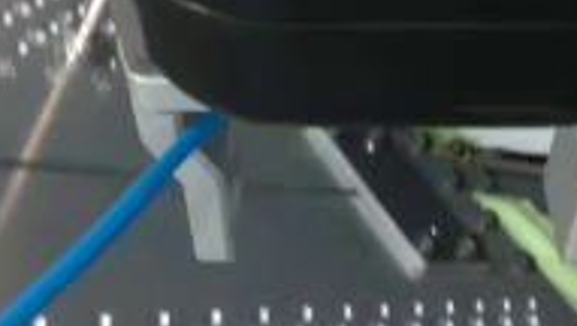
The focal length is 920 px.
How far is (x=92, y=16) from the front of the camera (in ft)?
1.243

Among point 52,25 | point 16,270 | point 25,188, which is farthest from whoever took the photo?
point 52,25

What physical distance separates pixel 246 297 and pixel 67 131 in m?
0.090

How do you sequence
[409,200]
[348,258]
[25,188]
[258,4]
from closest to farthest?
[258,4]
[25,188]
[348,258]
[409,200]

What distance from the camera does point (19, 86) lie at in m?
0.343

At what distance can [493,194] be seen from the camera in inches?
18.98

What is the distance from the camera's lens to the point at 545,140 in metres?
0.612

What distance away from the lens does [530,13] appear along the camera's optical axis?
85 mm

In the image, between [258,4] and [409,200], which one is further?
[409,200]

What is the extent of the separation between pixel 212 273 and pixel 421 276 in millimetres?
107

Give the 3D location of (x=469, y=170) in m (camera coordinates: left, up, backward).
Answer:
(-0.098, -0.004, -0.494)

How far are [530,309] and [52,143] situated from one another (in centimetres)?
22.1

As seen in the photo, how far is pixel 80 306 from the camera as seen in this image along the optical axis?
10.50 inches

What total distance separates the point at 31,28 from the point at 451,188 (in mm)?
215

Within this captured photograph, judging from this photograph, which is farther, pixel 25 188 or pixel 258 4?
pixel 25 188

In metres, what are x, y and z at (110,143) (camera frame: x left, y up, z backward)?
(0.065, 0.007, -0.342)

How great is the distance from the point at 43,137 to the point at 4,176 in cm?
3.1

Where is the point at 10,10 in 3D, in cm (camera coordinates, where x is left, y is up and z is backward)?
(11.3, 6.2, -38.4)

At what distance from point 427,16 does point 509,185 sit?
44.7 centimetres

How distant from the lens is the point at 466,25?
8.6cm

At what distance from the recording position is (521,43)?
0.288 feet

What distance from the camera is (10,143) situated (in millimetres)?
313
